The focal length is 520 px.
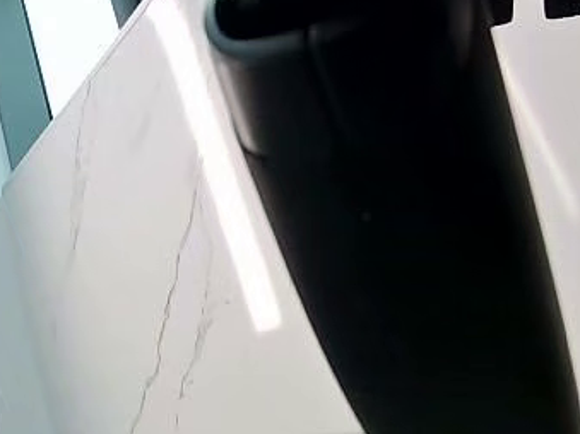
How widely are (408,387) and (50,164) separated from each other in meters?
1.056

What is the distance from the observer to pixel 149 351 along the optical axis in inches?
30.88

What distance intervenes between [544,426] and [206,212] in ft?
2.036

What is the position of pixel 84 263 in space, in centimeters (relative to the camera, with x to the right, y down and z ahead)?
(-34.3, 7.7, 91.8)

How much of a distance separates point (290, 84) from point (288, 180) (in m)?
0.010

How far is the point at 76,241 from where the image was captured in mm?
937

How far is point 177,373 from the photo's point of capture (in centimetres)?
73.6

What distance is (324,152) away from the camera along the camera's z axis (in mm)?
50

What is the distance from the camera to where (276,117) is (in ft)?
0.166

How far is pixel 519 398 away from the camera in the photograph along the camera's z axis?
5.9cm

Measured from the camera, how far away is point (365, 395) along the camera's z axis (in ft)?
0.212

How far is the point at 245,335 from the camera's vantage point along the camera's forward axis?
0.629 metres

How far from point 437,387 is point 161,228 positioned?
27.86 inches

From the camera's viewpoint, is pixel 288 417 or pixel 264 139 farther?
pixel 288 417

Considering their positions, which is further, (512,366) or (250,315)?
(250,315)

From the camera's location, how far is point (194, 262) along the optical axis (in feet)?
2.271

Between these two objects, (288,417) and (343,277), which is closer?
(343,277)

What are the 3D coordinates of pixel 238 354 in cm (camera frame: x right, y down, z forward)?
(-5.9, 16.4, 64.0)

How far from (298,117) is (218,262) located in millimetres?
615

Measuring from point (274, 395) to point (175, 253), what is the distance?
238 millimetres

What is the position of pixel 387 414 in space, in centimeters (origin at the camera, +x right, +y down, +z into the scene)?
(1.2, 2.4, 6.5)
